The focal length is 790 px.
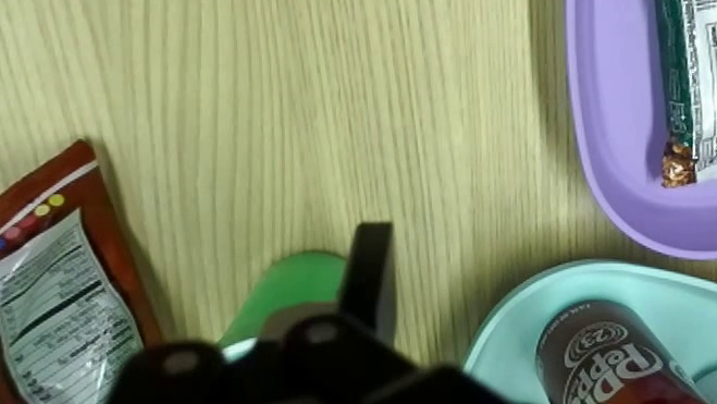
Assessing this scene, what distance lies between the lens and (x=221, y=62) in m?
0.34

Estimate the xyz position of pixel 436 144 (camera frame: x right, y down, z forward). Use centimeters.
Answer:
(3.5, -2.6, 35.3)

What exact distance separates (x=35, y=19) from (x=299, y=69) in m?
0.11

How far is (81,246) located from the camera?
0.34 m

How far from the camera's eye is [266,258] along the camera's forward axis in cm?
36.8

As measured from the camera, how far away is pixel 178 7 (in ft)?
1.10

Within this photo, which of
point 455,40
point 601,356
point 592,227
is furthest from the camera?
point 592,227

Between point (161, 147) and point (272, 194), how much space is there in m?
0.05

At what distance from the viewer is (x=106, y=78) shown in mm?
343

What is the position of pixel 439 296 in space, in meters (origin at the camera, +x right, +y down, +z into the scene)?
(0.038, 0.044, 0.375)

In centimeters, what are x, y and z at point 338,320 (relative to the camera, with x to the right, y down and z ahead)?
(-0.3, 1.7, 11.7)

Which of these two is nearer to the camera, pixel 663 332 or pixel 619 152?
pixel 619 152

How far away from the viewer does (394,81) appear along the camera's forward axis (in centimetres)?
34.4

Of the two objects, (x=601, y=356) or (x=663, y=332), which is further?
(x=663, y=332)

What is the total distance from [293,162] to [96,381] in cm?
11.7

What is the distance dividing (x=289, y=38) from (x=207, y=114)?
4.8 cm

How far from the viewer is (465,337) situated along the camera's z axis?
38.1 cm

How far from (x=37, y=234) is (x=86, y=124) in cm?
5.3

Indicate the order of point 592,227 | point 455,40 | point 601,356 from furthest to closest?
point 592,227, point 455,40, point 601,356

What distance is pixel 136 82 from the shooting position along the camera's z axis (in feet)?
1.13

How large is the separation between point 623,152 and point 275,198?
0.16m

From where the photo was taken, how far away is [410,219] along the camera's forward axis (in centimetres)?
36.3

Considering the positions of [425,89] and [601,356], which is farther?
[425,89]
